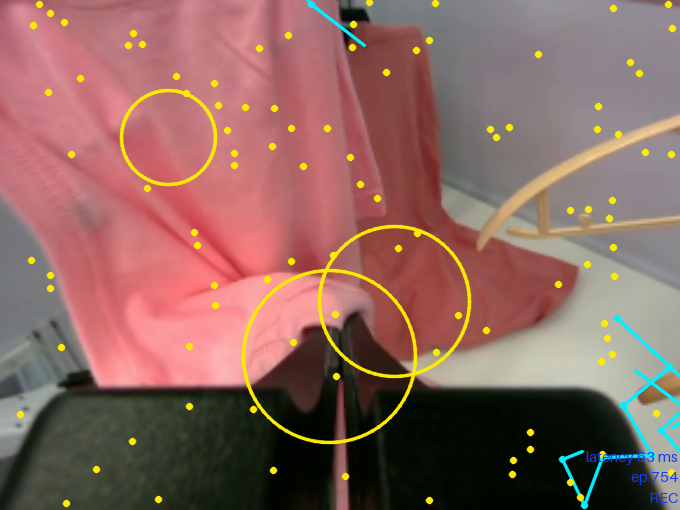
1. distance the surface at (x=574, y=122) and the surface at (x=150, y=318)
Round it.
The direct distance between the surface at (x=574, y=122) and the surface at (x=150, y=318) works out to 28 inches.
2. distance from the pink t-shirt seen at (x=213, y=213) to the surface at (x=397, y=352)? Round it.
A string stretched from the pink t-shirt seen at (x=213, y=213) to the surface at (x=397, y=352) would measure 19 inches.
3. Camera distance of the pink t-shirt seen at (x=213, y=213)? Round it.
The z-distance from the camera to the pink t-shirt seen at (x=213, y=213) is 8 inches.
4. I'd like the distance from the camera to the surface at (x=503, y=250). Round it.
The camera depth at the surface at (x=503, y=250) is 30 inches.
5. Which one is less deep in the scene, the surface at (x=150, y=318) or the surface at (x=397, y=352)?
Of the two, the surface at (x=150, y=318) and the surface at (x=397, y=352), the one nearest the camera is the surface at (x=150, y=318).
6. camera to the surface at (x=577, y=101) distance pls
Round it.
From the lens, the surface at (x=577, y=101) is about 26 inches away.
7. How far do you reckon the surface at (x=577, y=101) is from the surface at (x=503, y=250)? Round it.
From the surface at (x=577, y=101) to the surface at (x=503, y=250) it is 11 inches.
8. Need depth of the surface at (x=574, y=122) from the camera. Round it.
From the viewpoint of this photo, the surface at (x=574, y=122) is 27 inches away.
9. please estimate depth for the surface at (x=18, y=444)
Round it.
The camera is separated from the surface at (x=18, y=444) by 17 inches.
